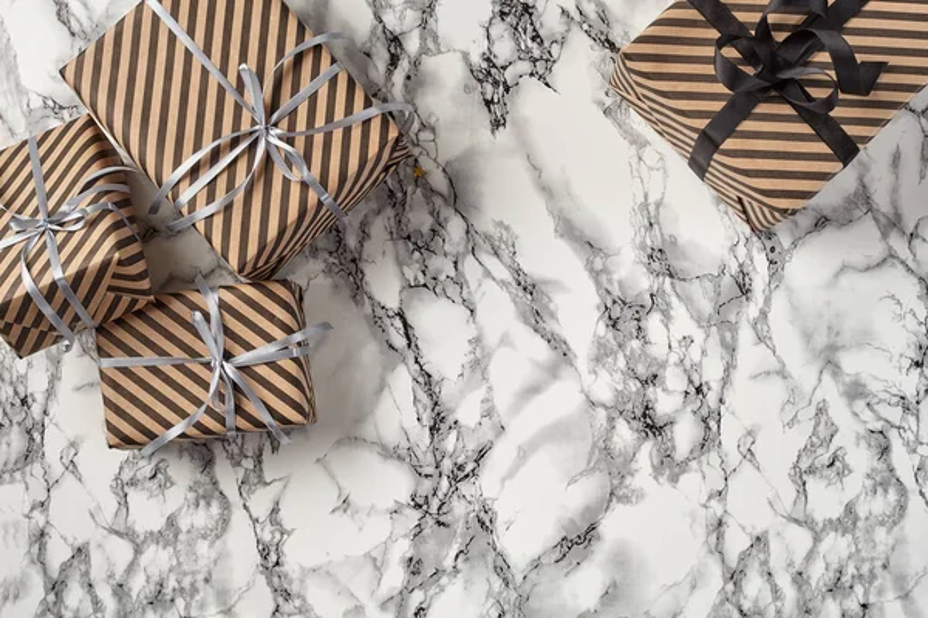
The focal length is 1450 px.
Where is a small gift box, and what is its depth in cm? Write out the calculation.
Position in the image: (209, 366)
Edges: (104, 391), (327, 326)
Size in the image = sqrt((327 - 104)**2 + (391 - 326)**2) = 232 px
True size ~ 14.0 cm
Distance = focal length * true size / size in the image = 1450 * 14.0 / 232 = 87.5 cm
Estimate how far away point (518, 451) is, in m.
0.94
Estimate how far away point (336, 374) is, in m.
0.93
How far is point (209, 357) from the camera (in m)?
0.87
